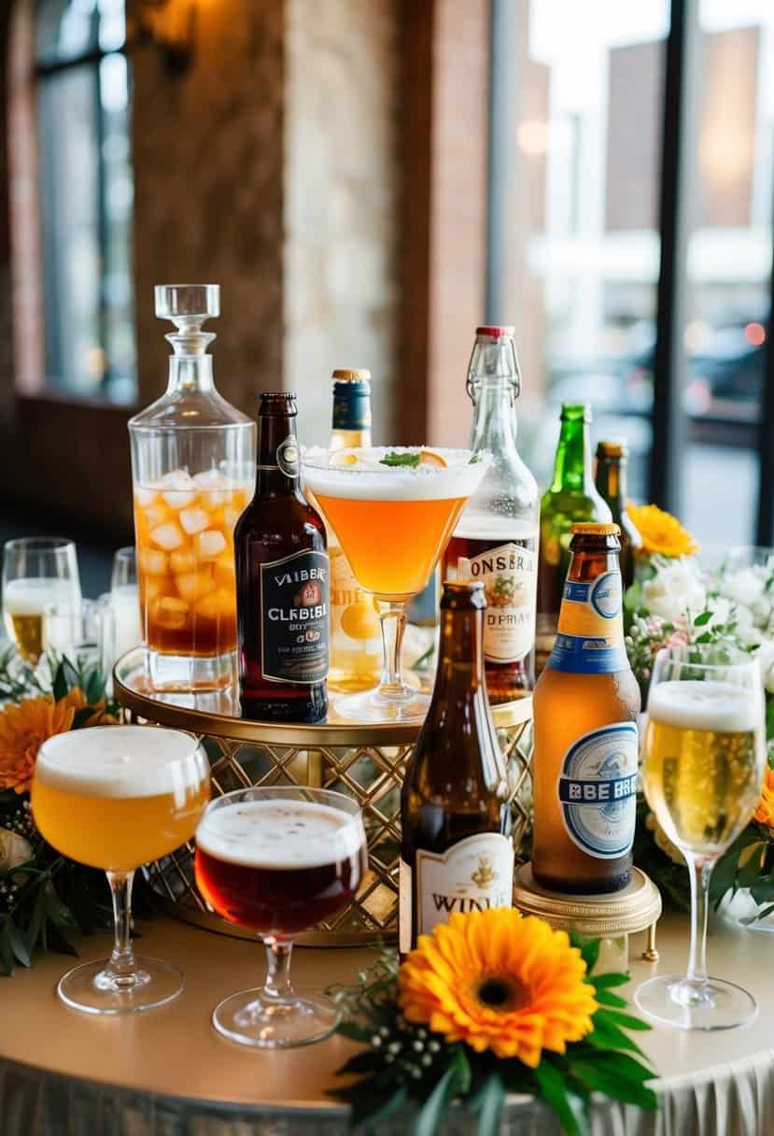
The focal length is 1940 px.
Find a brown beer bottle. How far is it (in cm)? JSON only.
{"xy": [454, 783], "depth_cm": 116.2}
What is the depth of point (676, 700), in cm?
113.5
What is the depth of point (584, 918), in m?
1.20
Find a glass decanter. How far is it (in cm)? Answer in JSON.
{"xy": [190, 505], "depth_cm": 134.9}
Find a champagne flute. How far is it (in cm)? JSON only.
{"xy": [703, 804], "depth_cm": 113.0}
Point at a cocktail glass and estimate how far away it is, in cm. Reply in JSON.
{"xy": [391, 542], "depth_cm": 129.9}
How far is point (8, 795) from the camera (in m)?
1.32
